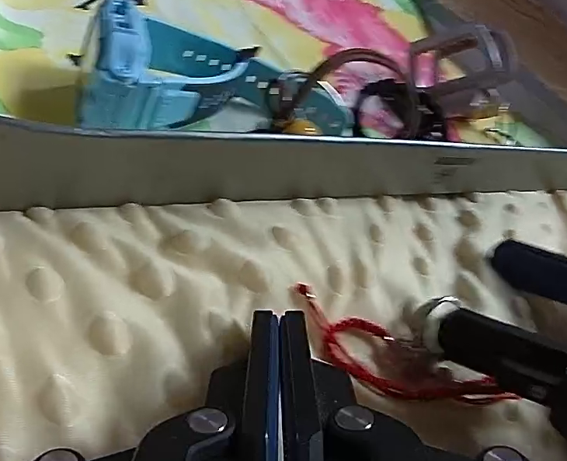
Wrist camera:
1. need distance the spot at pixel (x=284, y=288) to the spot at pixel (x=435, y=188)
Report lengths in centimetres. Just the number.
9.2
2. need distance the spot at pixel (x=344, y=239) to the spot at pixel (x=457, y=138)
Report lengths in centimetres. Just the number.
13.1
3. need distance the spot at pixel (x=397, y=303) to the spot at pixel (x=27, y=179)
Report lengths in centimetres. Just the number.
11.9
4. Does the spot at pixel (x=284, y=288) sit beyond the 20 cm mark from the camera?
No.
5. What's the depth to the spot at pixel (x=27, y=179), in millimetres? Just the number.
119
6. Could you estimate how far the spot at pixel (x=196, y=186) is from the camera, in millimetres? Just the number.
144
